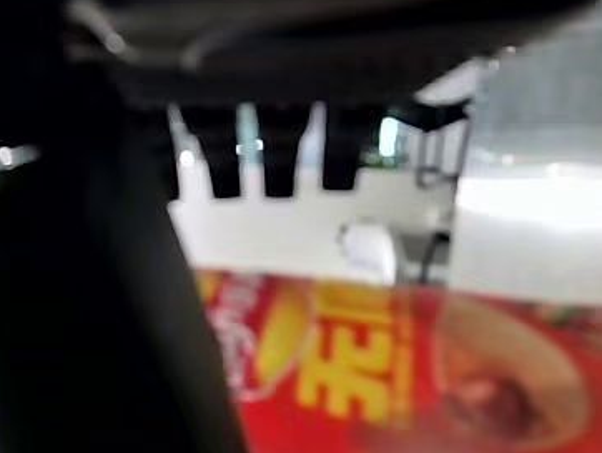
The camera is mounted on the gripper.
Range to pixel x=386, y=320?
142 millimetres.

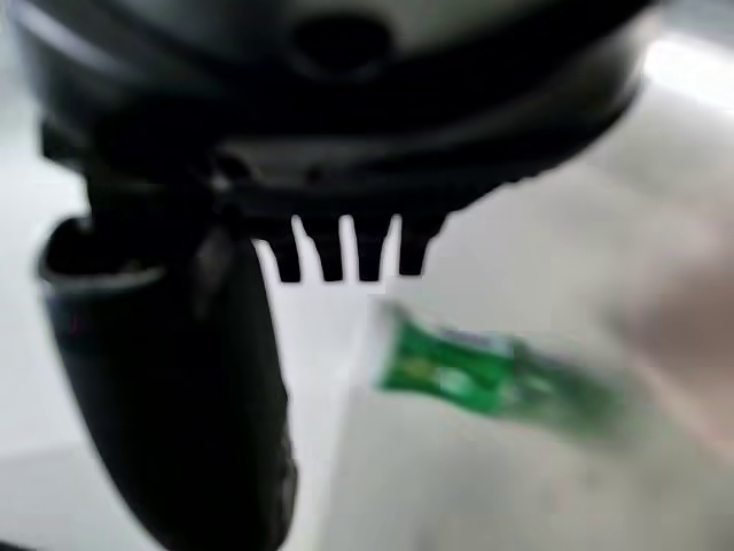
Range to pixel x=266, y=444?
84 millimetres.

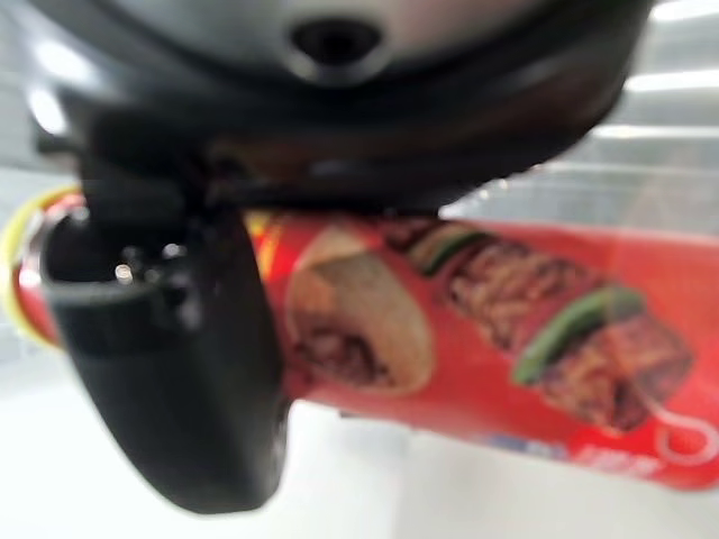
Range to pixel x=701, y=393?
65 millimetres.

